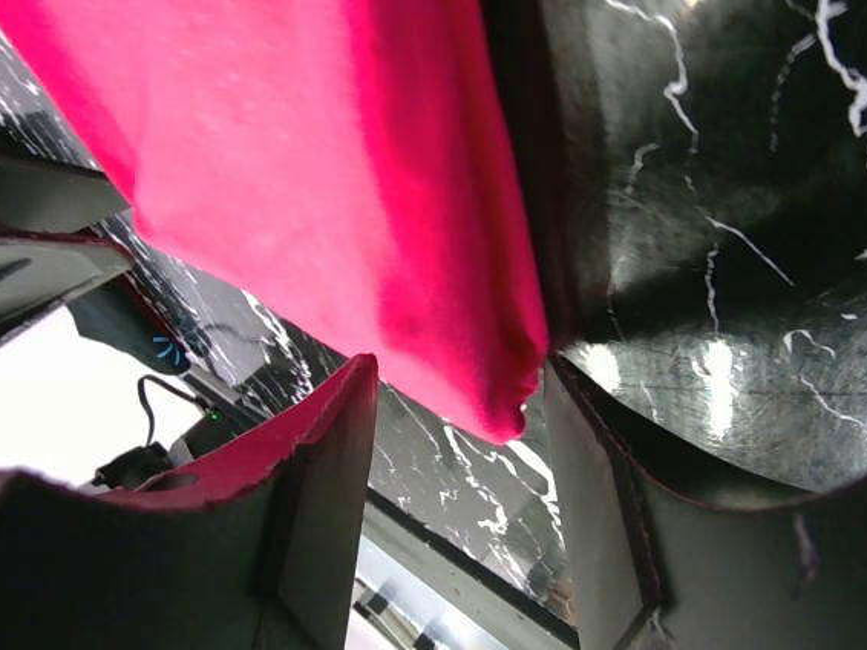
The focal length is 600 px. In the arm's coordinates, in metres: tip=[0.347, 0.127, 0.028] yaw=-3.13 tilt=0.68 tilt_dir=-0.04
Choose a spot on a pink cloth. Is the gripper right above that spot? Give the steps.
Pink cloth: pixel (273, 78)
Spot straight below the gripper: (458, 366)
Error right in the picture ~ -0.056 m
Error up in the picture ~ 0.056 m
Picture right, in the arm's axes = (cos(yaw), sin(yaw)) = (cos(-3.13), sin(-3.13)) = (-1.000, -0.012)
Picture up, in the arm's axes = (-sin(yaw), cos(yaw)) = (0.012, -1.000)
Move = error right * picture right + error up * picture up = -0.056 * (-1.000, -0.012) + 0.056 * (0.012, -1.000) = (0.057, -0.055) m
Goal = tip + move = (0.347, 0.127) + (0.057, -0.055) = (0.404, 0.072) m
Length of the move = sqrt(0.057**2 + (-0.055)**2) = 0.079 m
Lined up (within 0.02 m)? 0.079 >= 0.02, so no
